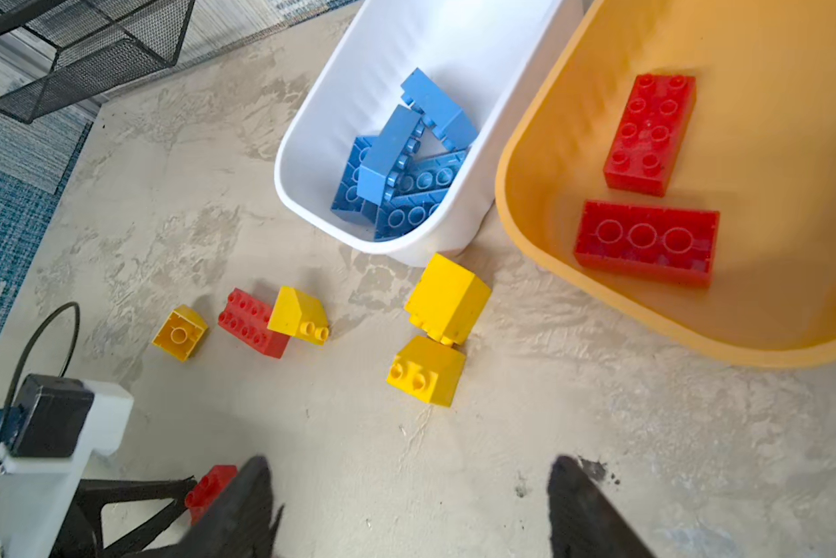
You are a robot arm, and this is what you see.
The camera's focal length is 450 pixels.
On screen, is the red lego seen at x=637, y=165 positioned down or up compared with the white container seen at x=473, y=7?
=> Down.
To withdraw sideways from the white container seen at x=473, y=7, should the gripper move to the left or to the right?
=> Left.
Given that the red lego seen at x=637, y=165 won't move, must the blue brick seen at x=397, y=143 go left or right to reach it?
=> Right.
